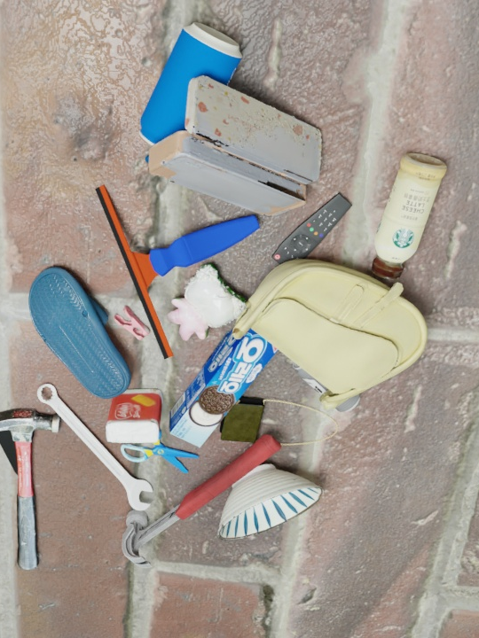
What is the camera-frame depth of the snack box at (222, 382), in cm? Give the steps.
Edge pixels: (257, 334), (177, 438)
Real span parallel to the image plane ≈ 19.4 cm
Span in pixels = √((257 − 177)² + (438 − 334)²) = 131 px
Focal length ≈ 810 px
Depth = focal length × real span ÷ span in pixels = 810 × 19.4 ÷ 131 = 120.0 cm
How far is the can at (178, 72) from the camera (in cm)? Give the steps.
Edge pixels: (210, 27), (153, 144)
Real span parallel to the image plane ≈ 15.9 cm
Span in pixels = √((210 − 153)² + (144 − 27)²) = 130 px
Depth = focal length × real span ÷ span in pixels = 810 × 15.9 ÷ 130 = 99.1 cm
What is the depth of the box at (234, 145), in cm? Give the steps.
Edge pixels: (160, 140), (302, 205)
Real span parallel to the image plane ≈ 19.3 cm
Span in pixels = √((302 − 160)² + (205 − 140)²) = 156 px
Depth = focal length × real span ÷ span in pixels = 810 × 19.3 ÷ 156 = 100.2 cm
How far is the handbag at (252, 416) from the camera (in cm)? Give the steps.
Edge pixels: (223, 420), (342, 429)
Real span parallel to the image plane ≈ 18.3 cm
Span in pixels = √((342 − 223)² + (429 − 420)²) = 119 px
Depth = focal length × real span ÷ span in pixels = 810 × 18.3 ÷ 119 = 124.6 cm
